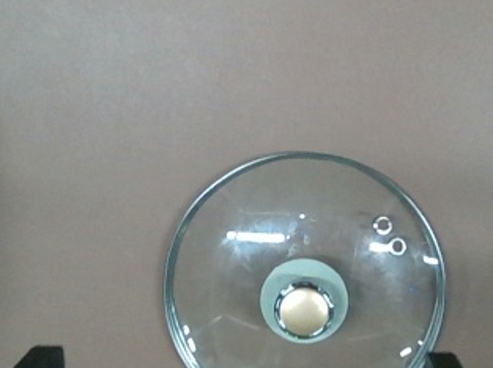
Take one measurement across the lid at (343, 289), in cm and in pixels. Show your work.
True size: about 24.0 cm
Edges: (166, 289), (444, 289)
Apparent size = 444 - 166 = 278 px
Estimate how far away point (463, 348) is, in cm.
52.9
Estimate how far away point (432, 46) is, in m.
0.512
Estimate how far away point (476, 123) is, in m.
0.516
